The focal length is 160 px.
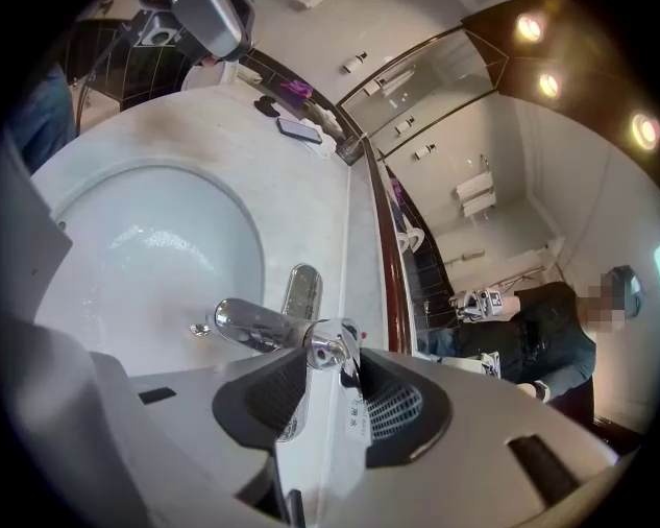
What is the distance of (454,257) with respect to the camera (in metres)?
1.396

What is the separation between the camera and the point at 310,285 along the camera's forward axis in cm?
27.0

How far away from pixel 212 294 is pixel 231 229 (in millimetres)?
110

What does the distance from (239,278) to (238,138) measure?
31.9 centimetres

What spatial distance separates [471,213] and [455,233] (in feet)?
1.002

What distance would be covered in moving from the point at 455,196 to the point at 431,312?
4.977 ft

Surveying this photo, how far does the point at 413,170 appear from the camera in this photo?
3.609 feet

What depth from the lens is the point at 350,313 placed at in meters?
0.282

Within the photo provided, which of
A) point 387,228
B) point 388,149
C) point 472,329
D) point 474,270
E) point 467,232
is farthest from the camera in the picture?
point 467,232

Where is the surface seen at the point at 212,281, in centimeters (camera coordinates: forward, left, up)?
(21.4, 18.5, -2.6)

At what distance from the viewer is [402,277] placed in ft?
0.790

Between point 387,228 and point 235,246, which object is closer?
point 235,246

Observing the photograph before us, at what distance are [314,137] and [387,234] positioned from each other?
1.509ft

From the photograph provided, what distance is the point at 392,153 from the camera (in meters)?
1.041

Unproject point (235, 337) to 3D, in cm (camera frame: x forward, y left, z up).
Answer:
(9.6, 6.8, -5.2)

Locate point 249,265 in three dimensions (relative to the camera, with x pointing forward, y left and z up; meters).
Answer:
(0.230, 0.125, -0.002)

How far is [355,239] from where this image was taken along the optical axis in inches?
15.04

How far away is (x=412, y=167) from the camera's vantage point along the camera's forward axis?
108.3cm

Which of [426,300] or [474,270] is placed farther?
[426,300]

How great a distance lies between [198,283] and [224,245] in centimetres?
7.2

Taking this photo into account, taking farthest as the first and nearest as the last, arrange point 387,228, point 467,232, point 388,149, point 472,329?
point 467,232 > point 388,149 > point 472,329 > point 387,228

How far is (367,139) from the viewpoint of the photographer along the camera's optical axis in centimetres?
67.1
